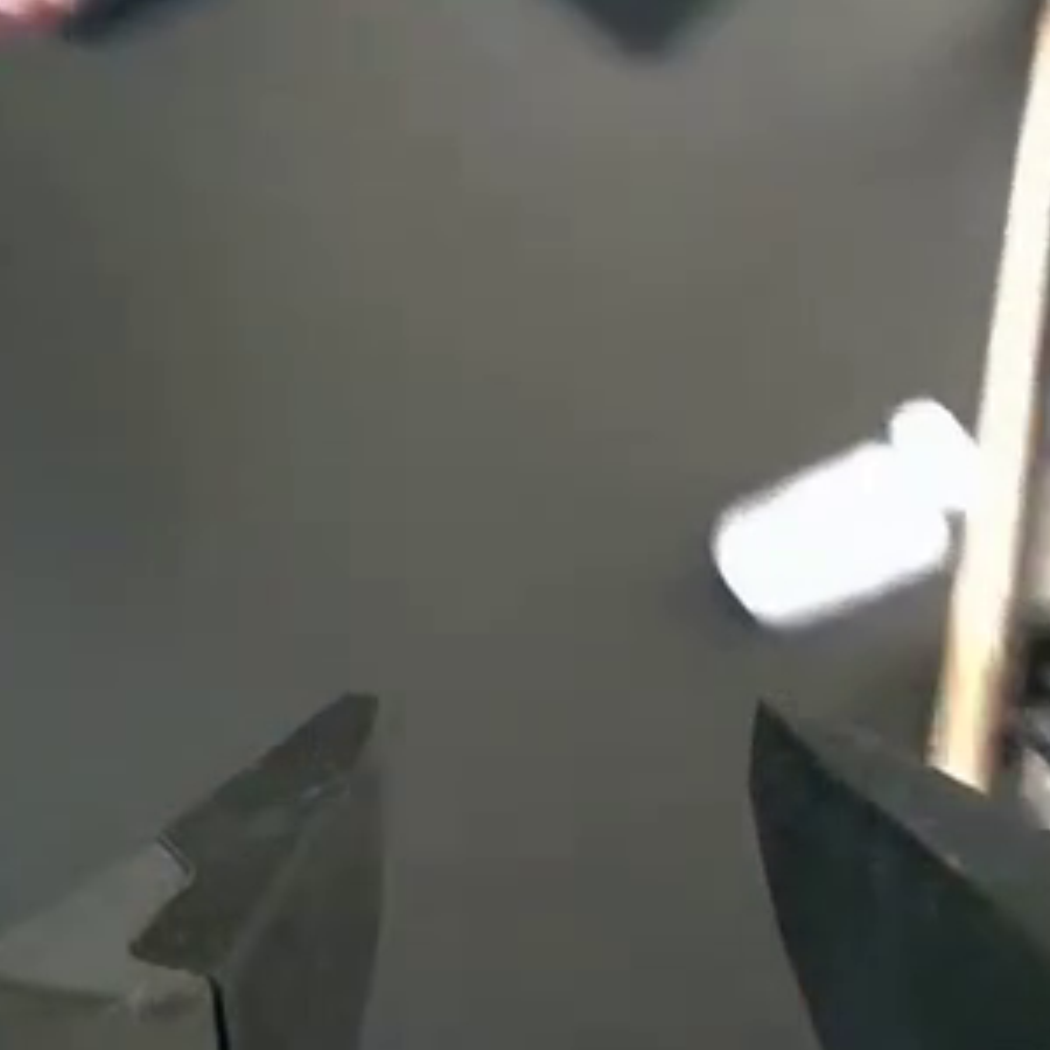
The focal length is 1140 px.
Width across the white bottle at pixel <824, 540>, please. (in m)
Answer:
approximately 0.041 metres
Actual length of the white bottle at pixel <824, 540>, please. (in m)
Answer:
approximately 0.080 metres
